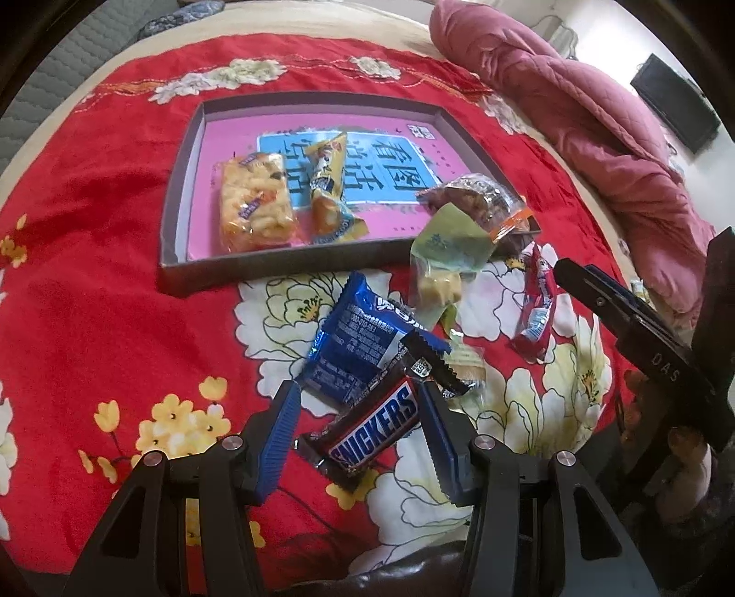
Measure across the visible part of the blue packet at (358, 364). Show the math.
Physical span ≈ 6.0 cm
Opposite edges: (331, 398), (401, 311)
Span in the image = √((401 - 331)² + (398 - 311)²) = 112 px
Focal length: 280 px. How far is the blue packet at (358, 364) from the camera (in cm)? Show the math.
Distance = focal length × physical span / span in the image = 280 × 6.0 / 112 = 15.0 cm
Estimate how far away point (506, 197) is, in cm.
19.7
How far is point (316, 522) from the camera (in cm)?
11.4
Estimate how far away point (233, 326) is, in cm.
15.2
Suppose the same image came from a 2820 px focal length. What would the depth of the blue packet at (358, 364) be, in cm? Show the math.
Distance = focal length × physical span / span in the image = 2820 × 6.0 / 112 = 151.1 cm
